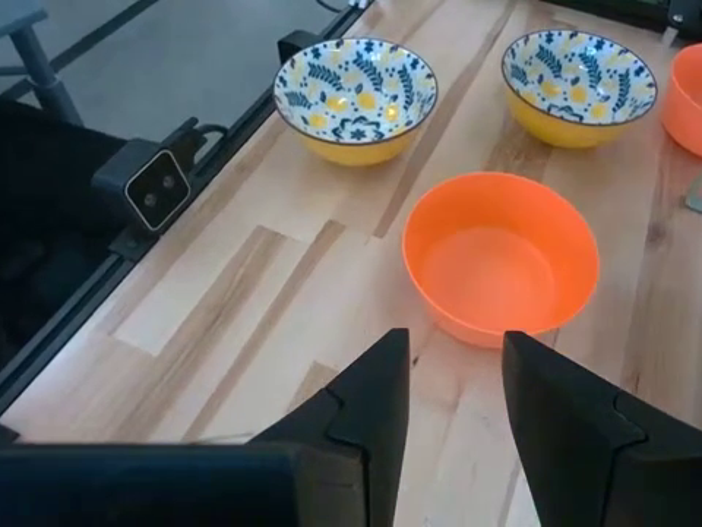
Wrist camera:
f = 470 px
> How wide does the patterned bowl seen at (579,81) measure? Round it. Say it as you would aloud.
Five inches
